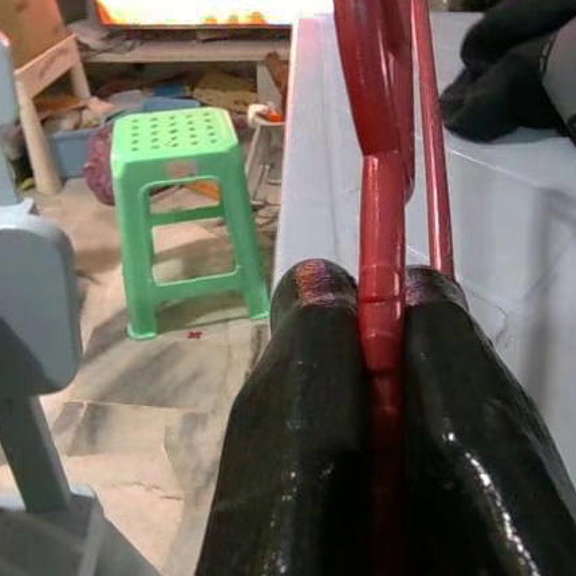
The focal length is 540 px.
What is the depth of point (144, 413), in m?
1.052
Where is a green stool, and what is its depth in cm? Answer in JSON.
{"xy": [158, 144], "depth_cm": 106.8}
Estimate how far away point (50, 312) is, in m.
0.491
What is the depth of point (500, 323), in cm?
21.8
